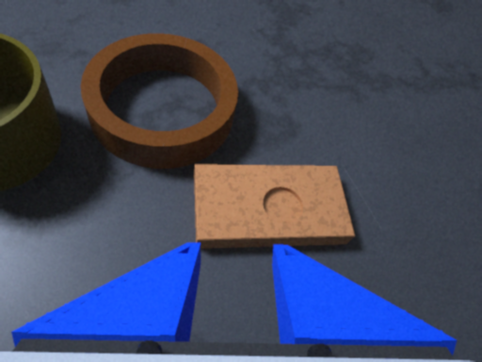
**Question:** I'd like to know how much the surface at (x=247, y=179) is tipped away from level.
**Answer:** 0 deg

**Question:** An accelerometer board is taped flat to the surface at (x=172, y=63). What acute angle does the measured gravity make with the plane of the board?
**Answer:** 0 deg

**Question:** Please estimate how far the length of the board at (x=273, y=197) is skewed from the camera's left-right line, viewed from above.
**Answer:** 5 deg

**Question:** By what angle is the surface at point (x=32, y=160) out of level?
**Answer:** 87 deg

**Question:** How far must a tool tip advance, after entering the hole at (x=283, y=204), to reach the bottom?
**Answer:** 3 mm

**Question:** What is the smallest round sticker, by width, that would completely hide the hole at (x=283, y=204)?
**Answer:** 24 mm

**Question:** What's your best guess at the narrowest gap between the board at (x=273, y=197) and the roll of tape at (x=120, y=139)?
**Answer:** 8 mm

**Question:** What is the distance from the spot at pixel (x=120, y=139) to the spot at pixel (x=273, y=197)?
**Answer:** 95 mm

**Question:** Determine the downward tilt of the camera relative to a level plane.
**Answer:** 58 deg

